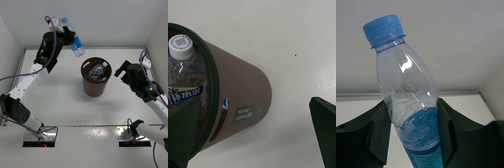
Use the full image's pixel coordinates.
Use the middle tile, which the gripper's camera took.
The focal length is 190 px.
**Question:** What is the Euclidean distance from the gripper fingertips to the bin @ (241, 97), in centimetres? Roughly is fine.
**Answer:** approx. 13 centimetres

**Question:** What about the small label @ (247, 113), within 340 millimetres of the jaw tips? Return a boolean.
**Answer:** true

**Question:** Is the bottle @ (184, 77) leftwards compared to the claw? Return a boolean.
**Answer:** true

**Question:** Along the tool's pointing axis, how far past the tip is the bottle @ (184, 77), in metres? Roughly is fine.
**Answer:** approx. 0.08 metres

